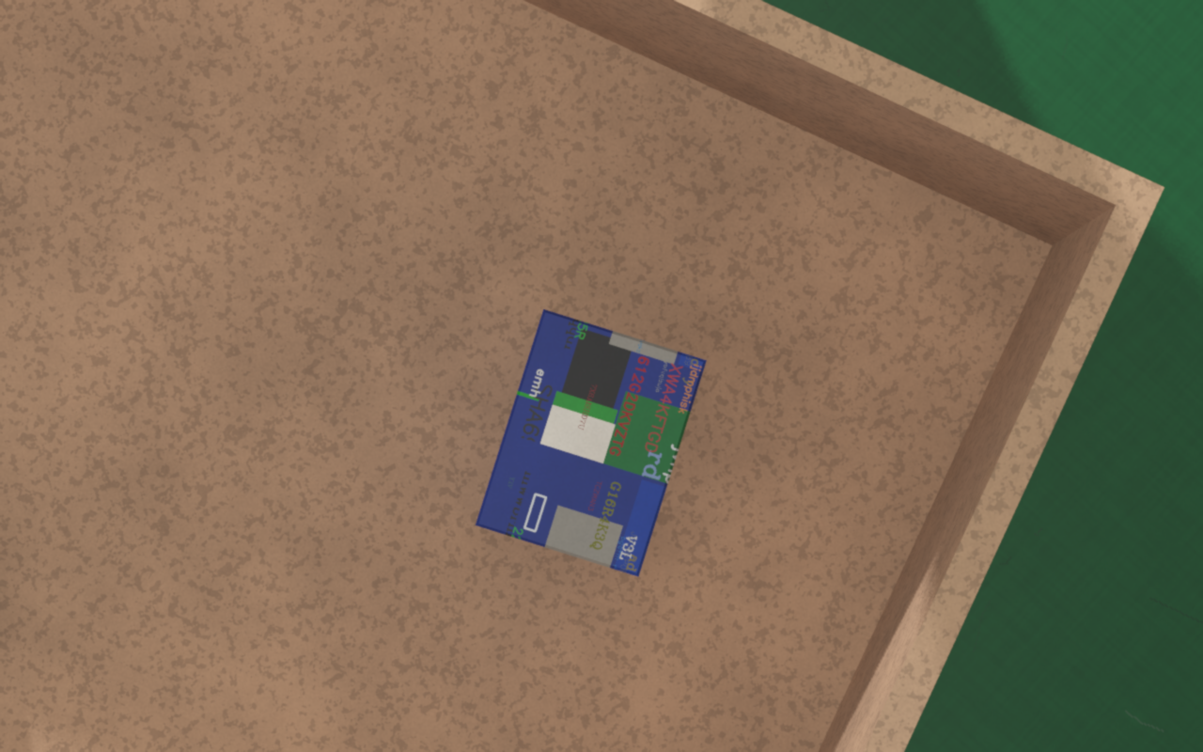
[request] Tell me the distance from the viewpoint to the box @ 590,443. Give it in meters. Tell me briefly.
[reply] Measured from the camera, the box @ 590,443 is 1.30 metres away.
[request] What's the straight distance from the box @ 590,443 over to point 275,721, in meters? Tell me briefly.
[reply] distance from the box @ 590,443 to point 275,721 is roughly 0.14 metres
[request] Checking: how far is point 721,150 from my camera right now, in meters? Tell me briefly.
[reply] Point 721,150 appears at a camera distance of 1.36 metres.
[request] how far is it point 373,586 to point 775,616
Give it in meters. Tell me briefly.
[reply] Point 775,616 lies at a distance from point 373,586 of about 0.12 metres.
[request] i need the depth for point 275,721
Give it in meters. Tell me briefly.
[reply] From the lens, point 275,721 is about 1.35 metres away.
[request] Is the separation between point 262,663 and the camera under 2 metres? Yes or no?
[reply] Yes
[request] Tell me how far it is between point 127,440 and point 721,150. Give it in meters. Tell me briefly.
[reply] The straight-line distance between point 127,440 and point 721,150 is 0.20 metres.
